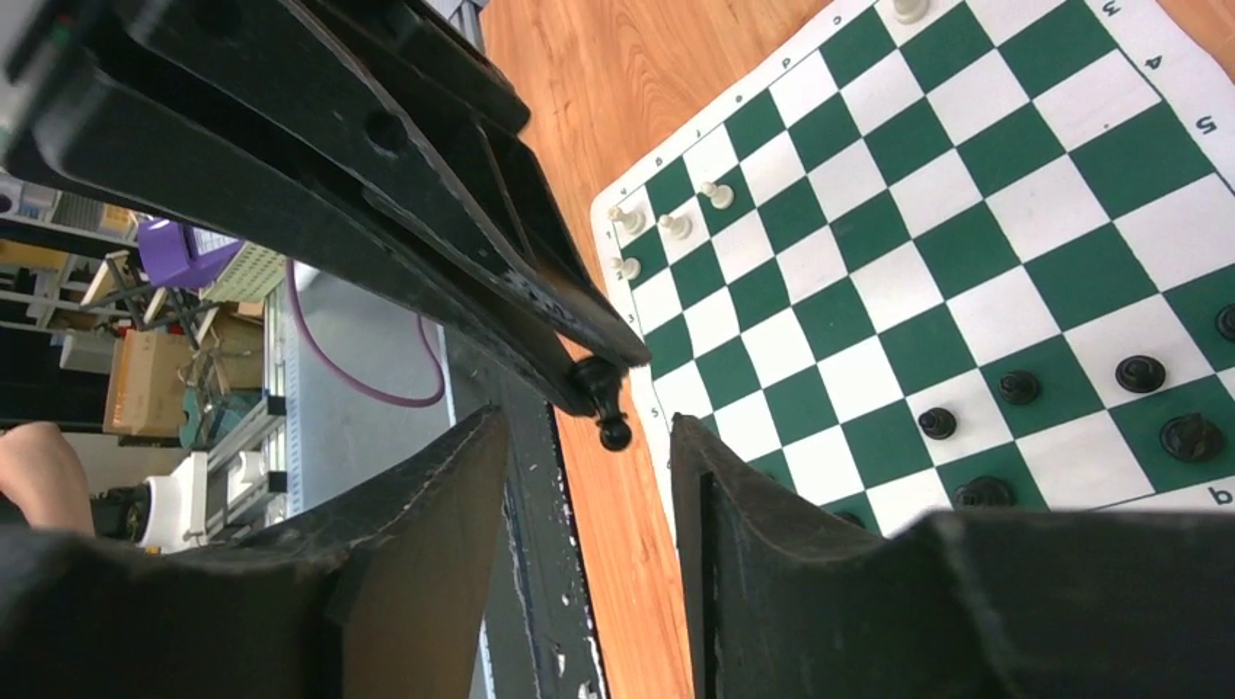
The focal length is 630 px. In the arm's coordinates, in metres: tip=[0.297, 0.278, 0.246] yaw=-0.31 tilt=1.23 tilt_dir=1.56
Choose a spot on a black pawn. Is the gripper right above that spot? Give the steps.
Black pawn: at (1138, 372)
Where the gripper would land: (610, 425)
Gap right in the image ≈ 0.104 m
Gap up in the image ≈ 0.032 m
Image right, in the arm's axes = (cos(yaw), sin(yaw)) = (cos(-0.31), sin(-0.31)) = (0.952, -0.305)
Image up, in the arm's axes = (-sin(yaw), cos(yaw)) = (0.305, 0.952)
Move = gap right * image right + gap up * image up = 0.104 * (0.952, -0.305) + 0.032 * (0.305, 0.952) = (0.109, -0.001) m
Goal = tip + move = (0.297, 0.278) + (0.109, -0.001) = (0.406, 0.277) m
Length of the move = sqrt(0.109^2 + (-0.001)^2) = 0.109 m
Lined up (within 0.02 m)? 0.109 >= 0.02, so no
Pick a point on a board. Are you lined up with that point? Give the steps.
Board: at (970, 159)
Where the gripper would land: (610, 425)
Gap right in the image ≈ 0.057 m
Gap up in the image ≈ 0.150 m
Image right, in the arm's axes = (cos(yaw), sin(yaw)) = (cos(-0.31), sin(-0.31)) = (0.952, -0.305)
Image up, in the arm's axes = (-sin(yaw), cos(yaw)) = (0.305, 0.952)
Move = gap right * image right + gap up * image up = 0.057 * (0.952, -0.305) + 0.150 * (0.305, 0.952) = (0.100, 0.125) m
Goal = tip + move = (0.297, 0.278) + (0.100, 0.125) = (0.397, 0.403) m
Length of the move = sqrt(0.100^2 + 0.125^2) = 0.160 m
Lined up (within 0.02 m)? 0.160 >= 0.02, so no
